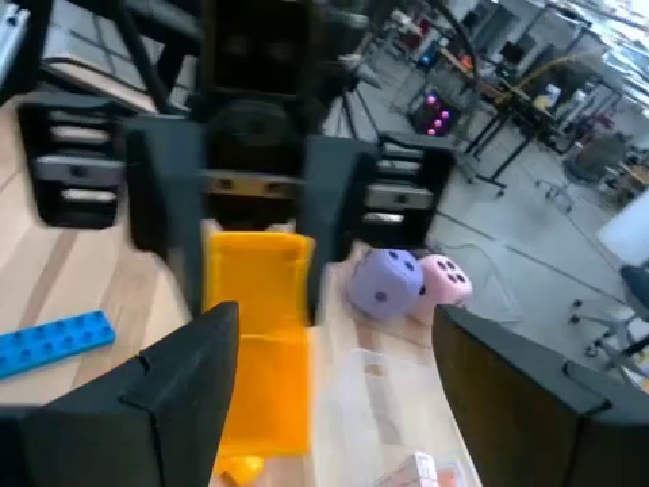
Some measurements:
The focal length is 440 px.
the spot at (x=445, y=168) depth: 209 millimetres.
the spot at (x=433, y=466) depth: 390 millimetres.
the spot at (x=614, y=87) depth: 5077 millimetres.
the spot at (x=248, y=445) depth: 126 millimetres.
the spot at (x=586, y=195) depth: 5901 millimetres.
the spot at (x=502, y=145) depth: 5839 millimetres.
